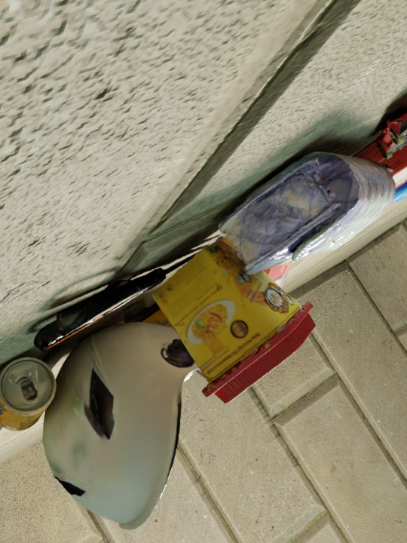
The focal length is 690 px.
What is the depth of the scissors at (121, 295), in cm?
65.4
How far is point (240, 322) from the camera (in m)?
0.795
